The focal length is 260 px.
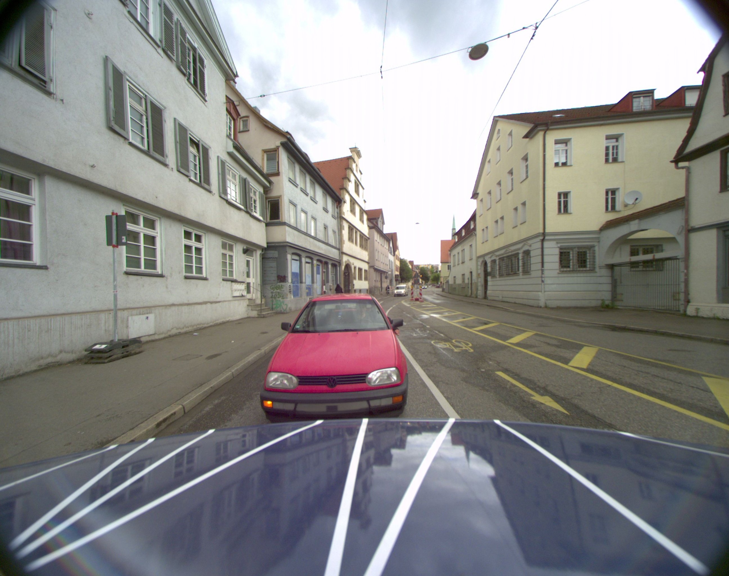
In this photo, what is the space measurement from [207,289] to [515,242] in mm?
19324

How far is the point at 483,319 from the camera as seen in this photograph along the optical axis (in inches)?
475

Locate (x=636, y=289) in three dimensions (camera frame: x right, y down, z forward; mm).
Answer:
(15780, -72, 14924)

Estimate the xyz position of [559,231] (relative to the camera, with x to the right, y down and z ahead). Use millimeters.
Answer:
(11525, -3525, 15229)

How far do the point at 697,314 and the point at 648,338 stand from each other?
16.3 ft

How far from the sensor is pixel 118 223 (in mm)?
5169

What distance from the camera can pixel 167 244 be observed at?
745 centimetres

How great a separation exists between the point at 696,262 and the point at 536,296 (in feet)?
21.3

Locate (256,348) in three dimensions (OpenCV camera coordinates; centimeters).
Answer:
(-287, 150, 669)

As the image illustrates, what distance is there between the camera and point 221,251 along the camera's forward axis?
33.7 ft

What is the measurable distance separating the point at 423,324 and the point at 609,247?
12.6 meters

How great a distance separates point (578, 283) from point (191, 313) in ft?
64.5

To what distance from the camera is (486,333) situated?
333 inches

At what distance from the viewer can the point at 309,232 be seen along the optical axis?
17.4 metres

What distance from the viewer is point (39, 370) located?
445 centimetres

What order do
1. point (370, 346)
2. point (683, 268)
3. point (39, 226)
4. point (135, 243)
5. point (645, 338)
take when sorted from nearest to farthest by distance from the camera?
point (370, 346) → point (39, 226) → point (135, 243) → point (645, 338) → point (683, 268)

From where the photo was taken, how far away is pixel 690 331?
820cm

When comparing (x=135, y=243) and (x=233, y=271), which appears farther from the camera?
(x=233, y=271)

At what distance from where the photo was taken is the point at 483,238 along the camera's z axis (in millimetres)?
25394

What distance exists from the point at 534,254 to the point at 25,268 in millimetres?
20514

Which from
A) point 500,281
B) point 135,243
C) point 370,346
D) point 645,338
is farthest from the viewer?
point 500,281

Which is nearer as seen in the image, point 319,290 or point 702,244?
point 702,244
